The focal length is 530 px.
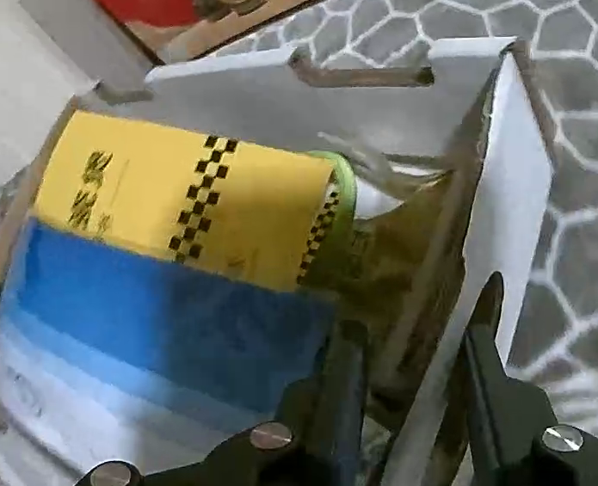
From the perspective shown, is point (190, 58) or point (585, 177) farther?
point (190, 58)

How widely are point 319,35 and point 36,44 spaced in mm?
466

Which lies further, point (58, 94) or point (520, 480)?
point (58, 94)

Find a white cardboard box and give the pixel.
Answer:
(512, 180)

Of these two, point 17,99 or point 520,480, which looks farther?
point 17,99

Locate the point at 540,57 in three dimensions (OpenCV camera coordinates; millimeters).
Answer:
(100, -78, 195)

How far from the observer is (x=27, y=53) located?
0.562 m

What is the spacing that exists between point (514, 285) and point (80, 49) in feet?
2.433

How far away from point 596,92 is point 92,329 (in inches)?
7.86

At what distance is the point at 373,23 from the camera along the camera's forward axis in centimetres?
26.1

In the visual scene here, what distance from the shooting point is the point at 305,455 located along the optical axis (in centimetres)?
7.9

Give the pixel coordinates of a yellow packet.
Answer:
(181, 188)

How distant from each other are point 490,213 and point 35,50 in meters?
0.626

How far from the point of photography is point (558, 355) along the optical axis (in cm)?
14.4

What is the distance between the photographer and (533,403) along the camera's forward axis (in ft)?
0.271

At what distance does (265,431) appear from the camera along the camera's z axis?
83 millimetres

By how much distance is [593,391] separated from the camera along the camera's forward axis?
133 millimetres

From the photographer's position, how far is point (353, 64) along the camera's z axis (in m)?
0.254

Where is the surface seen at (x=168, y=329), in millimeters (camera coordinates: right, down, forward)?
(-38, 24, 146)
